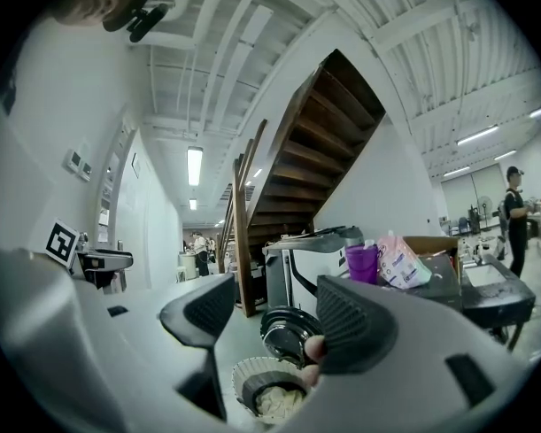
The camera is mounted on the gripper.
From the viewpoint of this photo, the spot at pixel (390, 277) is 0.41 m away.
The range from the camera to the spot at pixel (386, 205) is 1.39 m.
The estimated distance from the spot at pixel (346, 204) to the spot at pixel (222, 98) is 2.02 m.
